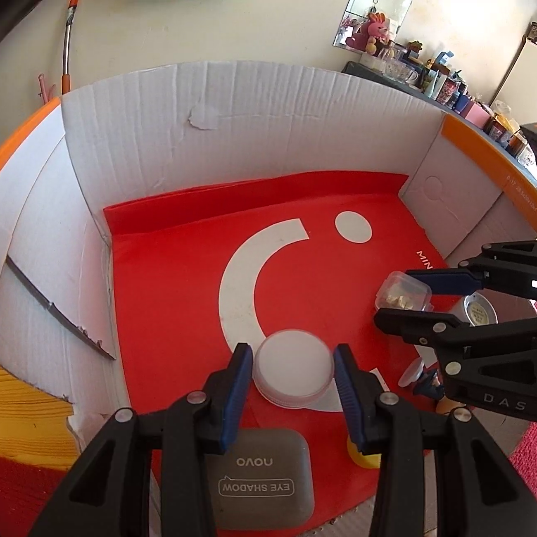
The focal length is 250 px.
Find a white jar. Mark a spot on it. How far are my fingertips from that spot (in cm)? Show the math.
Where the fingertips would meet: pixel (292, 353), depth ≈ 13.1 cm
White jar: pixel (292, 367), depth ≈ 11.8 cm
Forward = object depth - fingertip depth = 11.8 - 13.1 = -1.3 cm
Right of the fingertips ≈ 0.0 cm
Down from the fingertips ≈ 0.4 cm
Distance = √(forward² + right² + down²) = √((-1.3)² + 0.0² + 0.4²) = 1.4 cm
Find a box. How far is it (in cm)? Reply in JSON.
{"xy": [250, 123], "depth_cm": 12.8}
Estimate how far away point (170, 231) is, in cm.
15.6
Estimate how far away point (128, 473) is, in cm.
4.3
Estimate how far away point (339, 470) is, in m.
0.104
